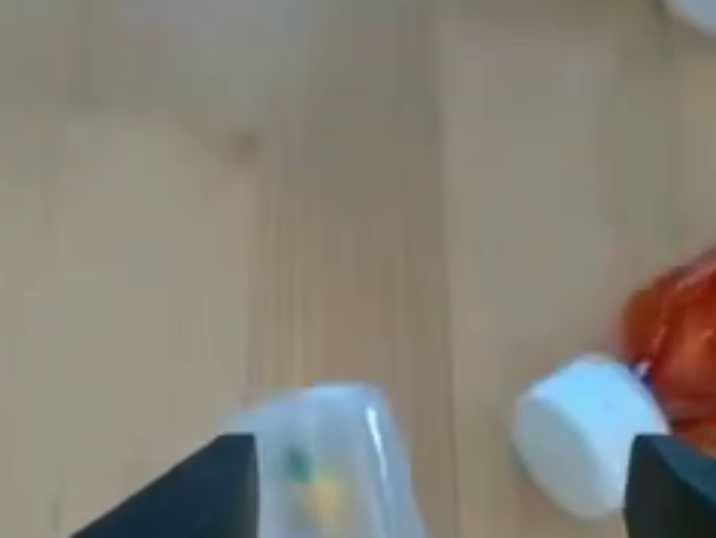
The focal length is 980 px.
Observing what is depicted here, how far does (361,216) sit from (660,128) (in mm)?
95

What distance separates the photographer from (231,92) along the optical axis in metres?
0.251

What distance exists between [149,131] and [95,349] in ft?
0.195

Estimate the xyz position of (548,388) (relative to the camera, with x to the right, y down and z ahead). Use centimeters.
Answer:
(4.0, 2.5, 20.7)

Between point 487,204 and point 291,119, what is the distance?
5.4 centimetres

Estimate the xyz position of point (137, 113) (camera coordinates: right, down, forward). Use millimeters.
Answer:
(-55, -38, 241)

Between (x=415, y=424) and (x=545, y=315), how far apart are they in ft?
0.150

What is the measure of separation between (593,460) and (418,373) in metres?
0.046

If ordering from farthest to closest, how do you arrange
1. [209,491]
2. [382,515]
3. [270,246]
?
[270,246]
[382,515]
[209,491]

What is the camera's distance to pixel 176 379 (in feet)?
0.692

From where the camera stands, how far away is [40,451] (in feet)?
0.645

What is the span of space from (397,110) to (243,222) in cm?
5.5

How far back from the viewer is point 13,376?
203 millimetres

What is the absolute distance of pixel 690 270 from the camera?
23.0 cm

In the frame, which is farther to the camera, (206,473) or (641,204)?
(641,204)

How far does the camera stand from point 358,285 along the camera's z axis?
0.232m

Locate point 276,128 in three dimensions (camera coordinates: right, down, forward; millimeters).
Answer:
(-21, -35, 249)

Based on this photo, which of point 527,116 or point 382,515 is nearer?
point 382,515

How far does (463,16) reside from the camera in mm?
282

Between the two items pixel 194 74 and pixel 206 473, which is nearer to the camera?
pixel 206 473

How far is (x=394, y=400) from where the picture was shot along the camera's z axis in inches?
8.70

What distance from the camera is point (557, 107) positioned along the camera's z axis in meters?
0.273

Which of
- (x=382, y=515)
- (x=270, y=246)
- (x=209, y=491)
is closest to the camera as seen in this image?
(x=209, y=491)
